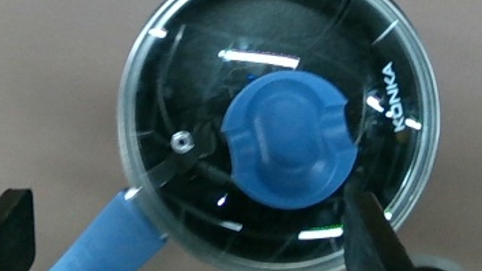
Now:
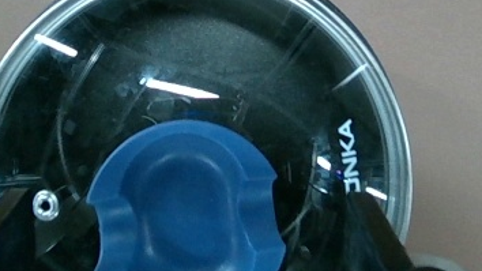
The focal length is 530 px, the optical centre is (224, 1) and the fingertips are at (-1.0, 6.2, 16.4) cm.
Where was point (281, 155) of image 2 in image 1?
[346, 90]
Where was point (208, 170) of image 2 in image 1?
[301, 101]
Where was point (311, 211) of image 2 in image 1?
[367, 131]
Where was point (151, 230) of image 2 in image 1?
[266, 145]
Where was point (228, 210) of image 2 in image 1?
[315, 127]
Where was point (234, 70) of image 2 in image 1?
[296, 35]
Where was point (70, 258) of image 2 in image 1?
[203, 175]
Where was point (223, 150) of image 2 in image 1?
[309, 87]
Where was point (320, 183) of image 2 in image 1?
[370, 117]
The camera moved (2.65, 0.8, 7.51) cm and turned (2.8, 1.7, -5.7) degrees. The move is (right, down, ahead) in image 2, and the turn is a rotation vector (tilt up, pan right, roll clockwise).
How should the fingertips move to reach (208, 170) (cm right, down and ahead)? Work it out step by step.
Same point in image 1: (301, 101)
Lens distortion: small
Without the rotation = (301, 101) rotated by (-2.8, -1.7, 5.7) degrees = (274, 134)
Parallax in x = 274 - 208 = 66 px
Pixels from centre = 274 - 224 = 50 px
Depth = (focal length * move right - pixels from centre * move ahead) / parallax = (530 * 2.65 - 50 * 7.51) / 66 = (1404.5 - 375.5) / 66 = 1029 / 66 = 15.6 cm
Right of the camera = (x - centre x) * depth / focal length = (208 - 224) * 15.6 / 530 = -0.5 cm
Down from the camera = (y - centre y) * depth / focal length = (170 - 1) * 15.6 / 530 = 5.0 cm
Offset = (right, down, depth) - fingertips = (-0.5, 5.0, 15.6) - (-1.0, 6.2, 16.4) = (0.5, -1.2, -0.8) cm
If I closed now, would that point be between the fingertips? maybe
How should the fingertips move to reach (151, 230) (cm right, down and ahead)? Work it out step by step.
Same point in image 1: (266, 145)
Lens distortion: small
Without the rotation = (266, 145) rotated by (-2.8, -1.7, 5.7) degrees = (235, 176)
Parallax in x = 235 - 151 = 84 px
Pixels from centre = 235 - 224 = 11 px
Depth = (focal length * move right - pixels from centre * move ahead) / parallax = (530 * 2.65 - 11 * 7.51) / 84 = (1404.5 - 82.61) / 84 = 1321.89 / 84 = 15.7 cm
Right of the camera = (x - centre x) * depth / focal length = (151 - 224) * 15.7 / 530 = -2.2 cm
Down from the camera = (y - centre y) * depth / focal length = (230 - 1) * 15.7 / 530 = 6.8 cm
Offset = (right, down, depth) - fingertips = (-2.2, 6.8, 15.7) - (-1.0, 6.2, 16.4) = (-1.2, 0.6, -0.7) cm
If I closed now, would that point be between the fingertips? yes
